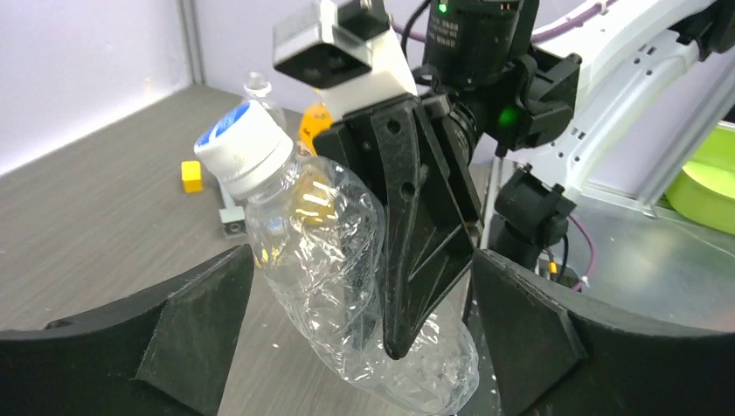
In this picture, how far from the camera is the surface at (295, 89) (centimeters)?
The camera is separated from the surface at (295, 89) by 84.4 centimeters.

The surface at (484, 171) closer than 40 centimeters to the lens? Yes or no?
No

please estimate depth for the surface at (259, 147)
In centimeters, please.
The z-distance from the camera to the surface at (259, 147) is 13.0 centimeters.

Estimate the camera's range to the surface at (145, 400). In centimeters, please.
From where the picture was taken, the surface at (145, 400) is about 7.7 centimeters away.

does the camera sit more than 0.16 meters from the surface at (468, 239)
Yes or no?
Yes

